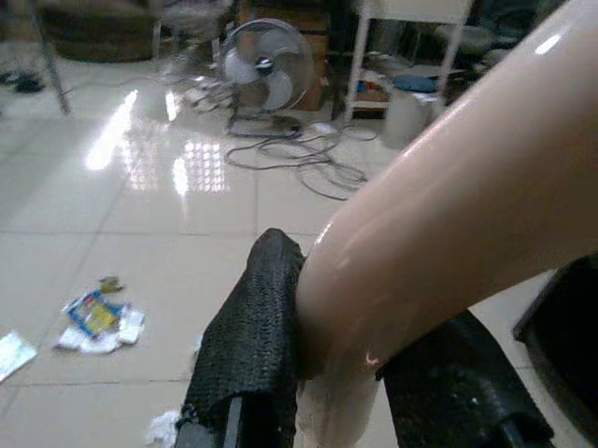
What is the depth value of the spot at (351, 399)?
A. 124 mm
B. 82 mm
B
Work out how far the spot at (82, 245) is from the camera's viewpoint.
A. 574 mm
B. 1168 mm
B
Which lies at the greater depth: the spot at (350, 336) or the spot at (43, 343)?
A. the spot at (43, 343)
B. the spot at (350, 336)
A
